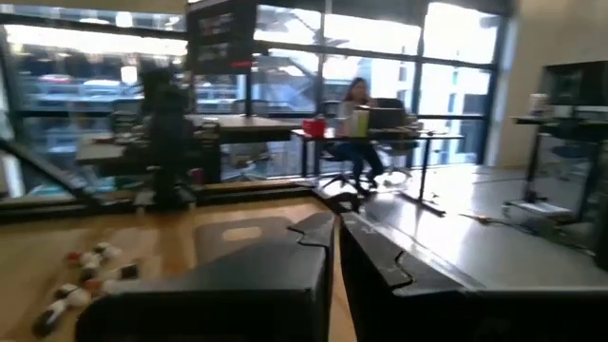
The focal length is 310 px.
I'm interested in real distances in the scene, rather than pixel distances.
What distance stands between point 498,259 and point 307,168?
1.915 metres

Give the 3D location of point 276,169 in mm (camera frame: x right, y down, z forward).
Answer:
(-361, -18, 3416)

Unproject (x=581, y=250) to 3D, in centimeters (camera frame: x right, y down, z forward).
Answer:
(212.4, 61.8, 237.5)

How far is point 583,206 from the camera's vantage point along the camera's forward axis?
103.60 inches

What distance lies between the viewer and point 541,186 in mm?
3530

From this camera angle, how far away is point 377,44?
385.5 cm

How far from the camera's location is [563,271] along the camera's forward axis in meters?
2.073

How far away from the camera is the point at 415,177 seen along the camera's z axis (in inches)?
150.10

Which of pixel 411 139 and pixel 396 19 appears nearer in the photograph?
pixel 411 139

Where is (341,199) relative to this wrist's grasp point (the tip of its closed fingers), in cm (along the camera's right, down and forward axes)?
(6.7, 5.1, 63.5)

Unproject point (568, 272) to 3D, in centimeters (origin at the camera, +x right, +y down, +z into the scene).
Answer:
(175.5, 68.5, 206.2)

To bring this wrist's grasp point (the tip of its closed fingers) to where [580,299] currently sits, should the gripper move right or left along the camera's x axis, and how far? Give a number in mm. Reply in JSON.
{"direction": "right", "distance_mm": 21}

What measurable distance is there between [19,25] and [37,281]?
11.239ft

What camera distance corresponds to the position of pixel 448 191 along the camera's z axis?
368.4cm

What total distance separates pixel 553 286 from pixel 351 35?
3151 mm

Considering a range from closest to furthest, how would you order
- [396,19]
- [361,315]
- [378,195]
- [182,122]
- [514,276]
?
[361,315]
[182,122]
[514,276]
[378,195]
[396,19]

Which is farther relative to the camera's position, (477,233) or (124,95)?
(124,95)

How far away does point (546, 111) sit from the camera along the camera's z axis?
276.6 cm

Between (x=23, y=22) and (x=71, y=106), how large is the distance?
0.759 meters

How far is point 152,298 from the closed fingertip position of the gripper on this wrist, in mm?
80

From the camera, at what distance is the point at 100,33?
2.876 meters

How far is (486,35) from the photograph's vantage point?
438.0cm

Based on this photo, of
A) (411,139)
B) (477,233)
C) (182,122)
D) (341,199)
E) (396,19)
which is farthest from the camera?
(396,19)

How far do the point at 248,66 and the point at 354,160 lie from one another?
90.22 inches

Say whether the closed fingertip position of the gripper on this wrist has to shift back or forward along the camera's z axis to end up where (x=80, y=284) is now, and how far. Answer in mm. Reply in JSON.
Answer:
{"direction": "forward", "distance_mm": 310}

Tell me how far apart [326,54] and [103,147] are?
306.0 cm

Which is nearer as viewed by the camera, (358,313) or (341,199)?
(358,313)
